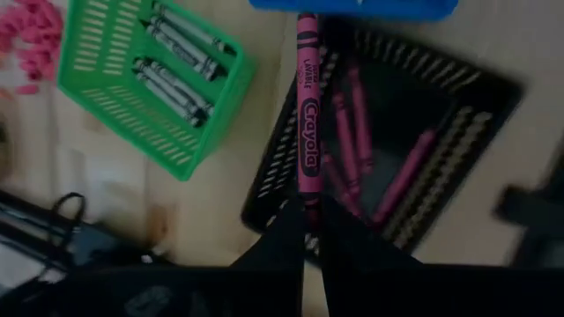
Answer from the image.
What is the distance between the camera and the spot at (x=489, y=199) in m?
Answer:
I'd estimate 0.202 m.
What is the distance between the camera and the spot at (x=36, y=128) in m?
Answer:
I'd estimate 0.352 m.
What is the distance between the camera and the spot at (x=24, y=175) in m?
Answer:
I'd estimate 0.384 m.
What is the distance between the camera and the spot at (x=514, y=93) in m?
Answer:
I'd estimate 0.139 m.
